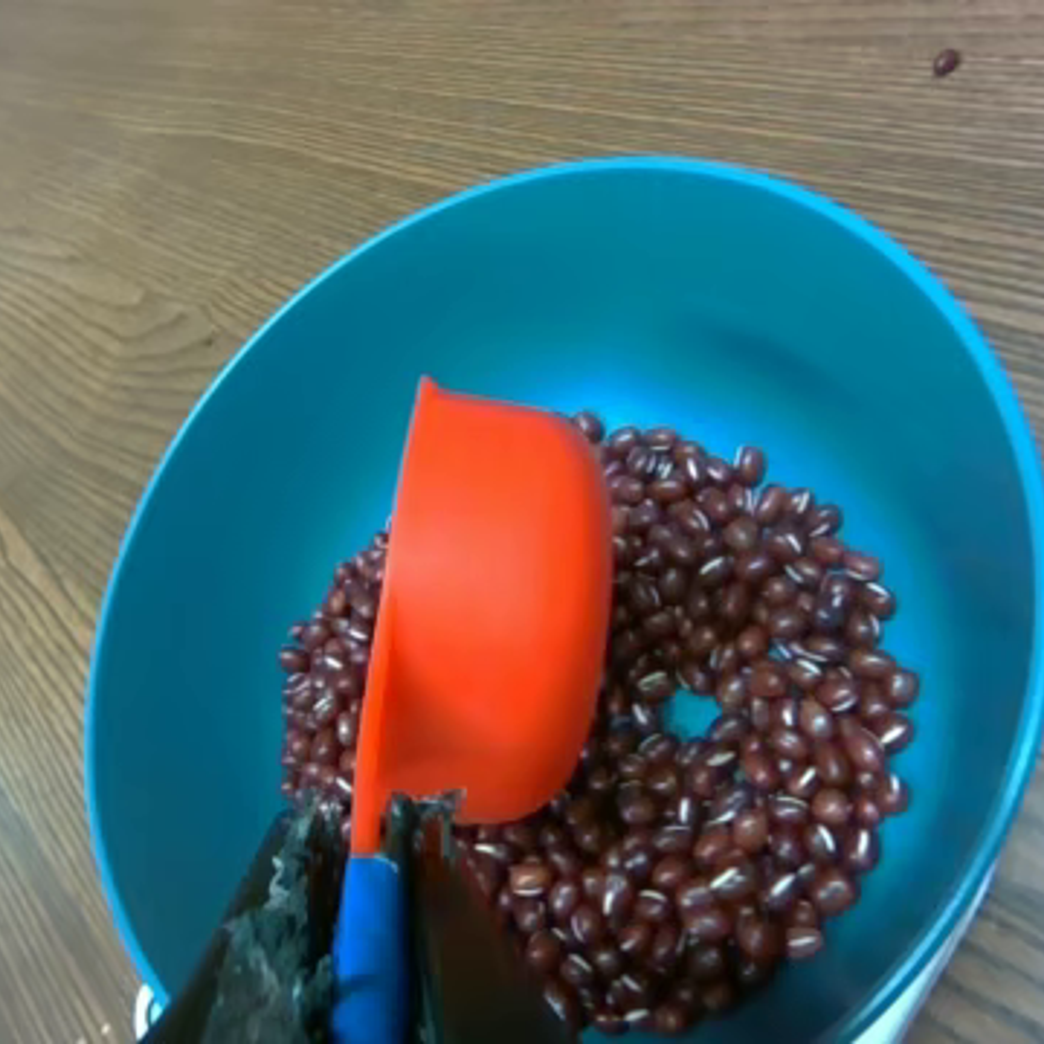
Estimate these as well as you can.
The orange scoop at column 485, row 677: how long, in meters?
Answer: 0.054 meters end to end.
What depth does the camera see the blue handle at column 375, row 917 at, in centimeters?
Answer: 7.4 centimeters, roughly.
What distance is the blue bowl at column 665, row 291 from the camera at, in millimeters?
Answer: It's 189 millimeters away.
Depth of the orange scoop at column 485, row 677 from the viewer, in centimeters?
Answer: Maybe 11.3 centimeters.
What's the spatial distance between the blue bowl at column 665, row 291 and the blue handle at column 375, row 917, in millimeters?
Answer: Around 150 millimeters.
